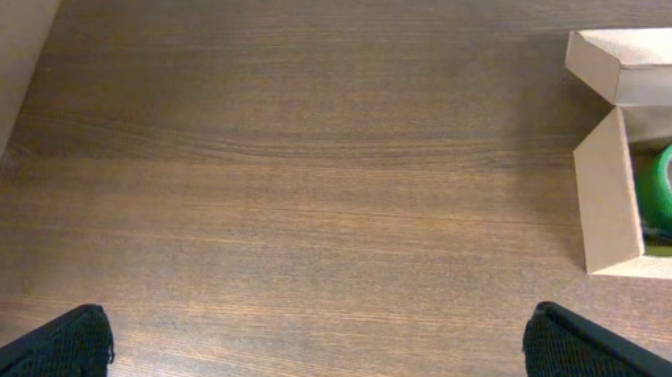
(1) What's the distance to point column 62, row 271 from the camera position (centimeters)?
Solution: 50.8 centimeters
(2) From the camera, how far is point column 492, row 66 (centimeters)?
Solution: 51.6 centimeters
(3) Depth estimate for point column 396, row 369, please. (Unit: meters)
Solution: 0.423 meters
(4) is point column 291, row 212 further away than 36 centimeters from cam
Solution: Yes
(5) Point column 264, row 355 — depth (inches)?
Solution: 17.5 inches
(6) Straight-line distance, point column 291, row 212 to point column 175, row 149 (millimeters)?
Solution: 180 millimeters
